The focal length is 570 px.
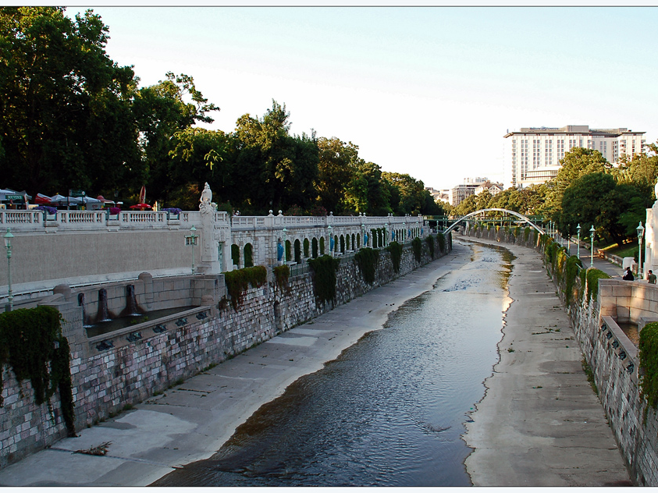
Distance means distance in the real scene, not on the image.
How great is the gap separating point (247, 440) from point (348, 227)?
41.4 meters

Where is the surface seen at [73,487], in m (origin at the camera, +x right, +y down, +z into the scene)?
(-7.09, 6.70, 15.98)

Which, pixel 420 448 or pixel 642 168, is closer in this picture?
pixel 420 448

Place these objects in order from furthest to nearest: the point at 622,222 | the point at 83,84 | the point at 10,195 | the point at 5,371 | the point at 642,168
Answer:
the point at 642,168
the point at 622,222
the point at 83,84
the point at 10,195
the point at 5,371

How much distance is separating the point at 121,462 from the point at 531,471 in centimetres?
1285

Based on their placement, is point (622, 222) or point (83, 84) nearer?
point (83, 84)

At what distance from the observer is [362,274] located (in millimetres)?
54271

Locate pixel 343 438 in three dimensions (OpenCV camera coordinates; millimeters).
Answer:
(548, 7051, 20758)

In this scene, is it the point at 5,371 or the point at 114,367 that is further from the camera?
the point at 114,367

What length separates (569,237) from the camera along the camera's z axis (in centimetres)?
6976

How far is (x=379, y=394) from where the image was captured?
83.4ft

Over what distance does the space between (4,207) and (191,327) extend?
10.6 metres

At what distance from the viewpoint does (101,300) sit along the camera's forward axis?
26.1 m

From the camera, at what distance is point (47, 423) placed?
62.2 ft

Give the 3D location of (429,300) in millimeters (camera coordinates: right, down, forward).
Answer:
(9120, 4911, 51032)

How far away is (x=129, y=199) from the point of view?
57275 millimetres

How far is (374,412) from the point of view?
76.3 ft

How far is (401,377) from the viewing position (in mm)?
27843

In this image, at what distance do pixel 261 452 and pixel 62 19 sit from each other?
1162 inches

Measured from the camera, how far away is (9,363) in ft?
59.0

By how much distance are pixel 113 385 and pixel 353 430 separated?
30.7 ft

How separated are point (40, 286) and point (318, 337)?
16.2 m

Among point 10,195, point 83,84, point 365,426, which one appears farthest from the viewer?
point 83,84
